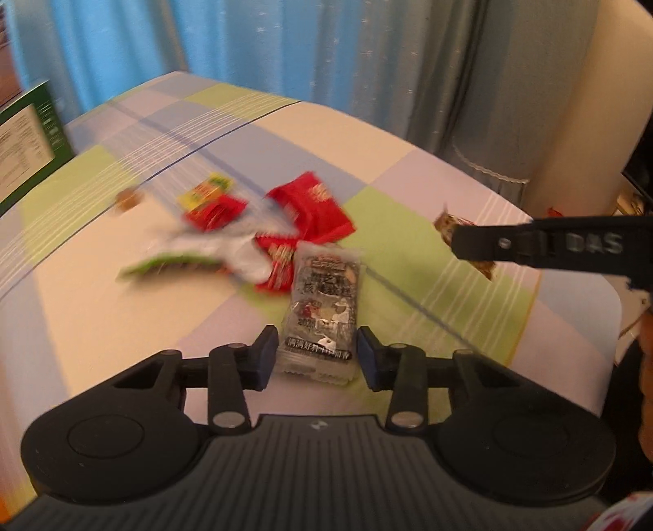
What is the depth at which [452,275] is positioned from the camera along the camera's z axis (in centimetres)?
21.0

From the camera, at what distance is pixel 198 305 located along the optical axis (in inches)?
7.49

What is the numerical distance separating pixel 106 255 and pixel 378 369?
0.233m

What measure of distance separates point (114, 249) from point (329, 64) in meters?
0.869

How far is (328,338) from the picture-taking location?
147mm

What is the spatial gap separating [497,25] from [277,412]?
45.23 inches

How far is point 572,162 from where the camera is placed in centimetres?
89.6

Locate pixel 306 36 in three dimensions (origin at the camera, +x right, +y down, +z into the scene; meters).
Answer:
(-0.034, -0.626, 0.694)

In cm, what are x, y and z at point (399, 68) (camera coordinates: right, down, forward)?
(26.9, -63.2, 84.8)

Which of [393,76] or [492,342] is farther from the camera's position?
[393,76]

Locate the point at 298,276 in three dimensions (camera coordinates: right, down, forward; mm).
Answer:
(-12, 10, 176)

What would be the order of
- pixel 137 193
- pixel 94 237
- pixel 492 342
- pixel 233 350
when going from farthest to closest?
pixel 137 193
pixel 94 237
pixel 492 342
pixel 233 350

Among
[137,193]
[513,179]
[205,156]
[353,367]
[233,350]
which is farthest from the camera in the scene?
[513,179]

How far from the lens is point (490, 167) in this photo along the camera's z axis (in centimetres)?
99.9

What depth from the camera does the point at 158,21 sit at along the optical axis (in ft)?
1.424

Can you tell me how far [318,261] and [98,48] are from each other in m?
0.759

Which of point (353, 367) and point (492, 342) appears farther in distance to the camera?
point (492, 342)

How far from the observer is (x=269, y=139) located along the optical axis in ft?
1.039

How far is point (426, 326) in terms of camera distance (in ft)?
0.605

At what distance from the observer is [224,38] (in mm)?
605

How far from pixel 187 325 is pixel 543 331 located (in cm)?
25.3

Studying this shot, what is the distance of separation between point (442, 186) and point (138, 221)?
0.935 ft

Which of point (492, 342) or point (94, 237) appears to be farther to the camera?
point (94, 237)
